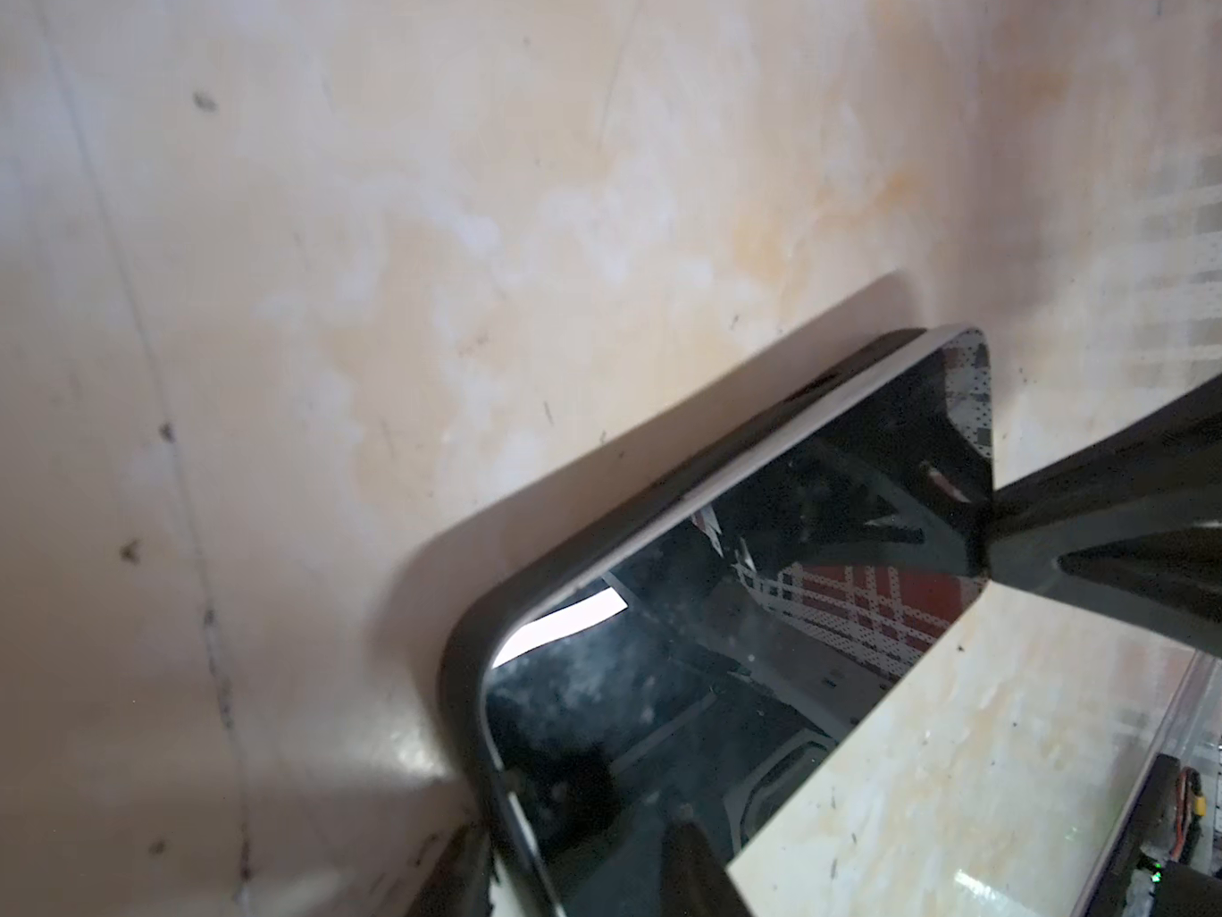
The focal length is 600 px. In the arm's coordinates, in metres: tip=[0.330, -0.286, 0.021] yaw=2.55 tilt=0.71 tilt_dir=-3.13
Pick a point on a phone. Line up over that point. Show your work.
Phone: at (655, 681)
Spot straight below the gripper: (567, 862)
Offset right in the image ≈ 0.017 m
Offset up in the image ≈ 0.023 m
Image right, in the arm's axes = (cos(yaw), sin(yaw)) = (cos(2.55), sin(2.55)) = (-0.830, 0.558)
Image up, in the arm's axes = (-sin(yaw), cos(yaw)) = (-0.558, -0.830)
Move = offset right × image right + offset up × image up = 0.017 × (-0.830, 0.558) + 0.023 × (-0.558, -0.830) = (-0.027, -0.010) m
New position = tip + move = (0.330, -0.286) + (-0.027, -0.010) = (0.303, -0.296) m
Distance to move = √((-0.027)² + (-0.010)²) = 0.029 m
Already lined up (within 0.02 m)? 0.029 ≥ 0.02, so no
